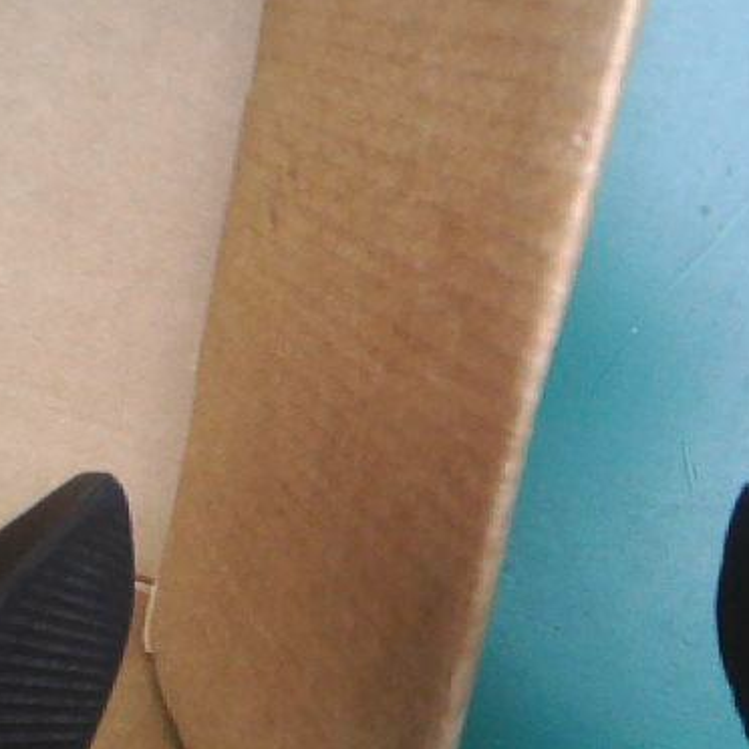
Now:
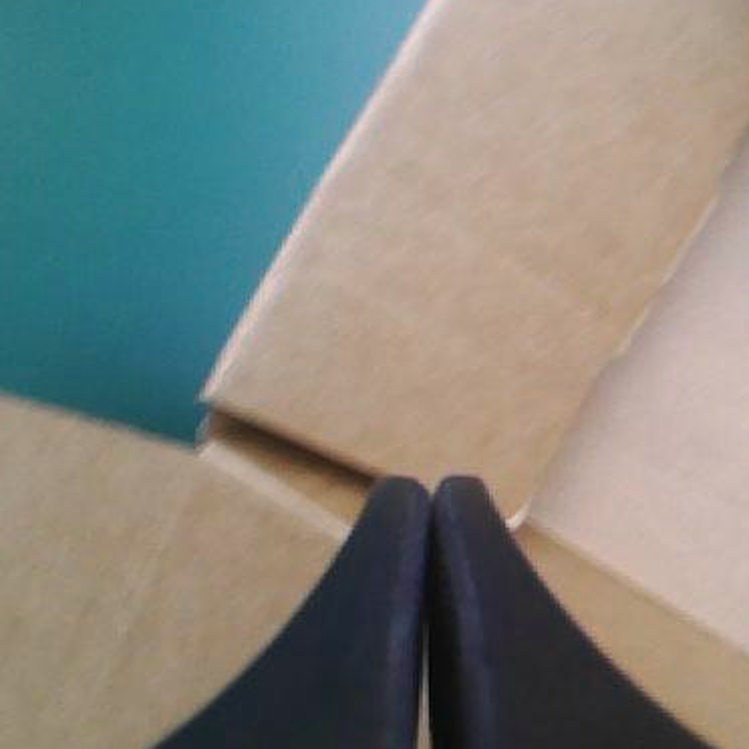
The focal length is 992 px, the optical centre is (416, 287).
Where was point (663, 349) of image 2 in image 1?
out of view
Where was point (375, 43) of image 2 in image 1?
out of view
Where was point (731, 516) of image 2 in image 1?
out of view
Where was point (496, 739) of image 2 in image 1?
on the gripper
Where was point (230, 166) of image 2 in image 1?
out of view
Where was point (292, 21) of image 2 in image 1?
out of view
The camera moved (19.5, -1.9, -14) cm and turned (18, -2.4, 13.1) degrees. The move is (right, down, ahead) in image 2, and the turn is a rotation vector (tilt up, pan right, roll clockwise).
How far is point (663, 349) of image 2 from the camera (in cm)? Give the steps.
In image 1: out of view, so can't triangulate
Depth by eye ≈ 31.9 cm
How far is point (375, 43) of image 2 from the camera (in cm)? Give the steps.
In image 1: out of view, so can't triangulate
Depth by eye ≈ 35.7 cm
